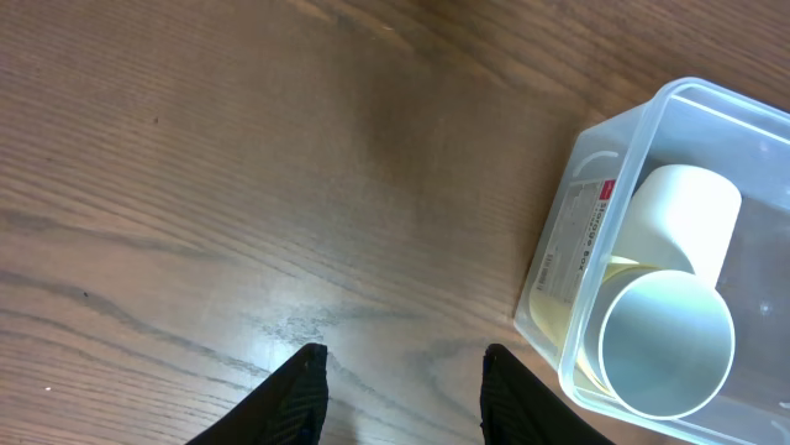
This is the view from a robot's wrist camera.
In this picture, the container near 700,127 is left of the gripper or right?
Right.

left or right to line up w/ the white cup near 659,335?
Right.

Tool tip moves 11 centimeters along its heading. Still short of the container afterwards? Return a boolean.
True

How far forward until the jaws are level with the white cup near 659,335?
10.1 centimeters.

